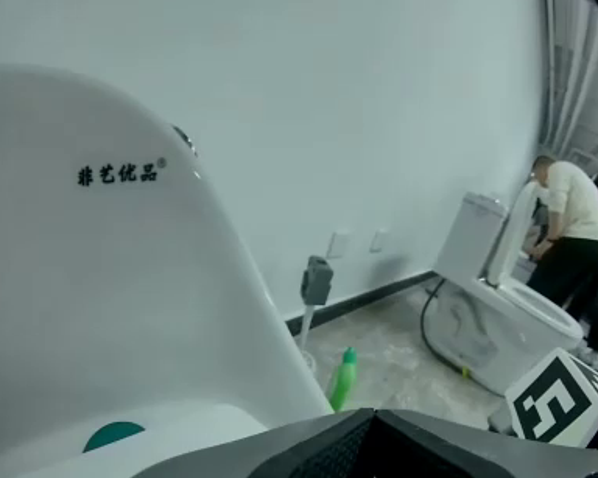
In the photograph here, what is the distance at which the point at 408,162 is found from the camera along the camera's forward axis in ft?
2.779

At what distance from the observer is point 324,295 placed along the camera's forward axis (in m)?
0.513

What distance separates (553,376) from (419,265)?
4.519 ft

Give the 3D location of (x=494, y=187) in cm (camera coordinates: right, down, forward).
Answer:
(171.2, -57.5, 170.3)

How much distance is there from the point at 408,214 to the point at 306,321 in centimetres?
72.7

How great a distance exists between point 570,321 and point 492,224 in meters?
0.537

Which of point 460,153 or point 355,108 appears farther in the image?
point 460,153

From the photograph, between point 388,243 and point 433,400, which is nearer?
point 433,400

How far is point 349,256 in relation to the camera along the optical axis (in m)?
0.860

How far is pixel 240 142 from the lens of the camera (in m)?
0.497

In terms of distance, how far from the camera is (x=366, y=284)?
1.023 m

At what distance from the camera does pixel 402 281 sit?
1.263m

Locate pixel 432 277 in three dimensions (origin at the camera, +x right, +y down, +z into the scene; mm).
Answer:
(989, 265, 1557)

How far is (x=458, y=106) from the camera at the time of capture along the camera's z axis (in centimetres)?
88.5

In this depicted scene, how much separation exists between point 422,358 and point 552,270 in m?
1.182

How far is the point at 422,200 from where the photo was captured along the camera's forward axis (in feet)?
3.366

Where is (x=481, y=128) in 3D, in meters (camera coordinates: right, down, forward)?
(1.006, -0.726, 1.108)

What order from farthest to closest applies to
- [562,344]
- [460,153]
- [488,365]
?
1. [460,153]
2. [488,365]
3. [562,344]

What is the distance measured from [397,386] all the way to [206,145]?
0.856 metres

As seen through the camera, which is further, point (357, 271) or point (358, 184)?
point (357, 271)

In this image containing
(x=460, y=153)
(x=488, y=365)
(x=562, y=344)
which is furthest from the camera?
(x=460, y=153)

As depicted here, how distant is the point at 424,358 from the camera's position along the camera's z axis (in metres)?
0.781

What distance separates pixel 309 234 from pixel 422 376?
2.192ft
